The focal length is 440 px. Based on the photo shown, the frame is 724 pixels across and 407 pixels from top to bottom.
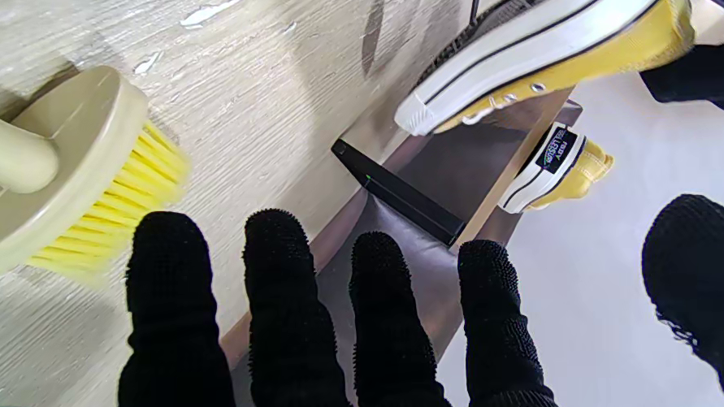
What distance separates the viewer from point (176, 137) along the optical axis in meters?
0.245

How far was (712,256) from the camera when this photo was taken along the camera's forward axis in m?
0.065

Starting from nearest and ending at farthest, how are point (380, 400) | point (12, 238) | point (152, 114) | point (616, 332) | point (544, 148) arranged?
1. point (380, 400)
2. point (12, 238)
3. point (152, 114)
4. point (544, 148)
5. point (616, 332)

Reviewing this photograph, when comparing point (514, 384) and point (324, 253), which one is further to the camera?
point (324, 253)

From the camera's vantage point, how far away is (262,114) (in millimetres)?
307

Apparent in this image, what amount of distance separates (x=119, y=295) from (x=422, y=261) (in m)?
0.395

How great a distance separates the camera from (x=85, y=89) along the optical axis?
165 millimetres

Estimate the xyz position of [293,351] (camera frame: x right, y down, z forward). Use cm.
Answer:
(-1.4, 3.2, 9.5)

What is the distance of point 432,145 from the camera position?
698 mm

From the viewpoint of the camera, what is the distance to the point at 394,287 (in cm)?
11.5

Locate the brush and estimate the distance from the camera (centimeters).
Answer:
[41,179], 15.4 centimeters

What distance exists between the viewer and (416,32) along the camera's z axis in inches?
18.91

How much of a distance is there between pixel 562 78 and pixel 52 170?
0.762ft

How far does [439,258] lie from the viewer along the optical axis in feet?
1.994

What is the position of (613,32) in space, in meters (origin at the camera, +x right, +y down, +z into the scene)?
(0.119, -0.081, 0.205)

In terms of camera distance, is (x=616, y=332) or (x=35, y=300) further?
(x=616, y=332)

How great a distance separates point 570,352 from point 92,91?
57.2cm

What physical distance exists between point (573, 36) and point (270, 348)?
209 mm
